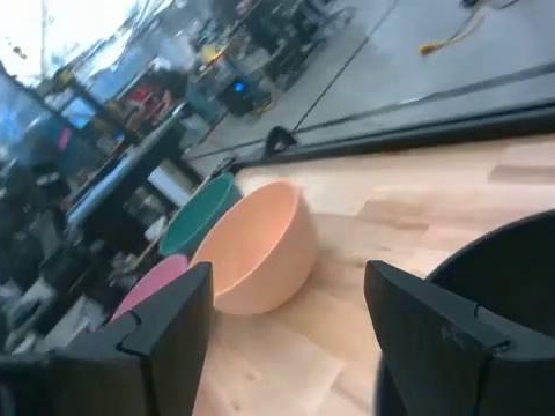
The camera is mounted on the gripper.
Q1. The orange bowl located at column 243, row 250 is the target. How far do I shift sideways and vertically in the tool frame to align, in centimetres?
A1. Left: 2.3cm / down: 14.4cm.

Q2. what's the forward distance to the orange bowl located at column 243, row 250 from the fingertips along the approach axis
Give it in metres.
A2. 0.302m.

